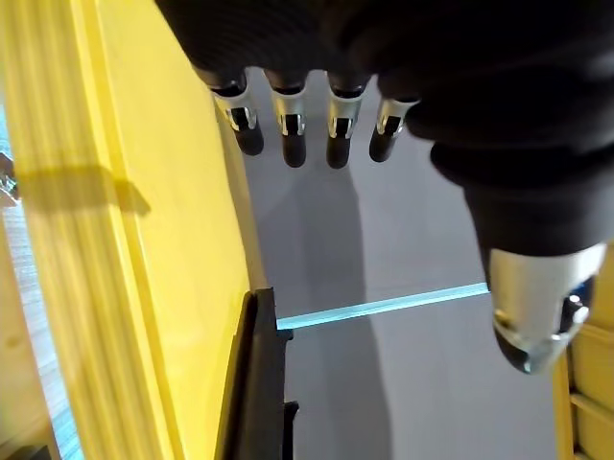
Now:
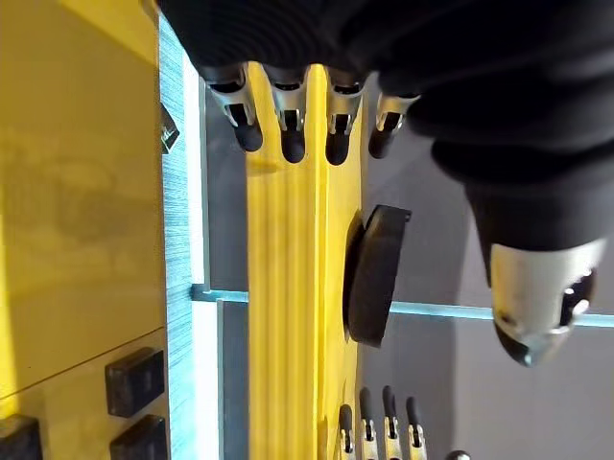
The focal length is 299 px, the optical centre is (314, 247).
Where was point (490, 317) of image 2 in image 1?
[396, 306]
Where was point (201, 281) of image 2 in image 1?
hidden
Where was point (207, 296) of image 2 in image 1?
hidden
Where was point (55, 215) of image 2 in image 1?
out of view
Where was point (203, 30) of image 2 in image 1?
on the gripper
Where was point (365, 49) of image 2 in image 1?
on the gripper
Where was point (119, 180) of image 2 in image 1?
out of view
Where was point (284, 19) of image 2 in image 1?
on the gripper
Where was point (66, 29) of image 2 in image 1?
out of view
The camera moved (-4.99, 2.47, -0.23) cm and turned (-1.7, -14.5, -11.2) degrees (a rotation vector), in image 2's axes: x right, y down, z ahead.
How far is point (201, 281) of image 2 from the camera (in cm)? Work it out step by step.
Match in image 1: hidden, so can't triangulate
Depth by eye ~ 89.7 cm
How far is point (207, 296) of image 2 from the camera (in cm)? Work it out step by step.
Match in image 1: hidden, so can't triangulate
Depth by eye ~ 90.8 cm
